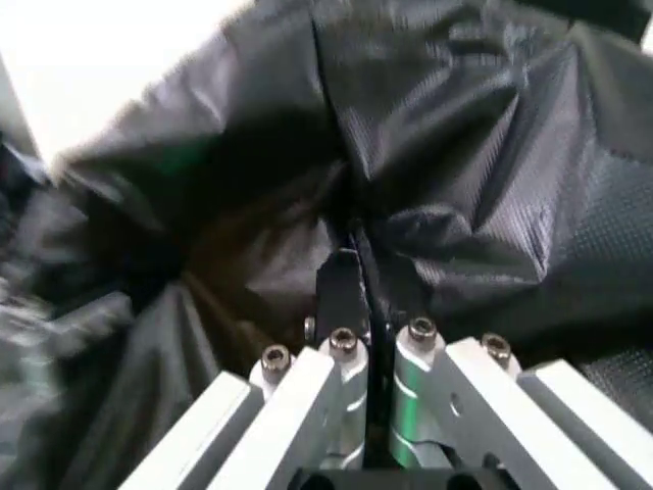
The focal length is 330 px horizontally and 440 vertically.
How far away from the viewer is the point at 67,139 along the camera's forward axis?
0.525 meters

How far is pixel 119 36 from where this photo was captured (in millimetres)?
416

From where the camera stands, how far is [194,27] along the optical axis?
14.94 inches

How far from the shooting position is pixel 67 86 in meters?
0.478

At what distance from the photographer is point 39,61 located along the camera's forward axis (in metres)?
0.477

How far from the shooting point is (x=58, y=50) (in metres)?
0.457

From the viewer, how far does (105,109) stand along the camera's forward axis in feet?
1.553

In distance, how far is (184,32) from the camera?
1.265ft
